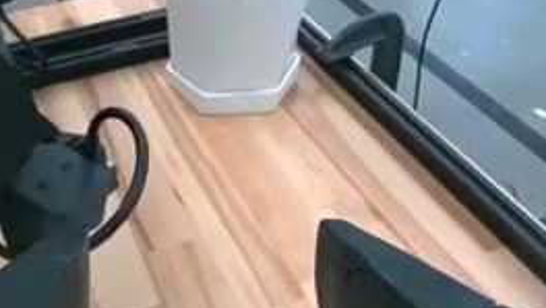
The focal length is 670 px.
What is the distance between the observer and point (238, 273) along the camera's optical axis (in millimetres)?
495

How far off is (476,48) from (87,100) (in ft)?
6.582

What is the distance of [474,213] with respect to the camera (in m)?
0.556

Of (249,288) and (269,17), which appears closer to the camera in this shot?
(249,288)

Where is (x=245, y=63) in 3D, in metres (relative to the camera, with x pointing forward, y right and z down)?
(0.605, -0.027, -0.081)

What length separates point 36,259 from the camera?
0.082 meters

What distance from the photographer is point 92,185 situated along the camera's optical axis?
343 mm

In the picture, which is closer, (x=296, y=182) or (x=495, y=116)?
(x=296, y=182)

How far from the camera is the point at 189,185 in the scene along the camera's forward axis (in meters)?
0.565

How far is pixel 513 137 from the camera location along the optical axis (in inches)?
81.02

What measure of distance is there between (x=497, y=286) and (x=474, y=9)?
232.8 centimetres

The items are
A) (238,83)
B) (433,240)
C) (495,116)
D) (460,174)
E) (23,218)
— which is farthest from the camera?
(495,116)

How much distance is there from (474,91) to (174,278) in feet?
6.226

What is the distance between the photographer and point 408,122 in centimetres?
62.4

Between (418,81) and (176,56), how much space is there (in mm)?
1731

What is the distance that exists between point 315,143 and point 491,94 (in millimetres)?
1735

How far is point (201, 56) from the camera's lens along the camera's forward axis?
605 millimetres

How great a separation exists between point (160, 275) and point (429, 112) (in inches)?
68.88

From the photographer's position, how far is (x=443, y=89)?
2.242 m

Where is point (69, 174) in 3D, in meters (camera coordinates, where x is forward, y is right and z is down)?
(0.338, -0.106, 0.011)

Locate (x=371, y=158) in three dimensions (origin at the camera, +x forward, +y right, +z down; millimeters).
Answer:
(604, 81, 3)

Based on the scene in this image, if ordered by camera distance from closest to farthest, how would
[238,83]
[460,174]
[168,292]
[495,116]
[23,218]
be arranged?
[23,218] → [168,292] → [460,174] → [238,83] → [495,116]

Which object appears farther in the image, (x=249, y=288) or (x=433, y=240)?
(x=433, y=240)
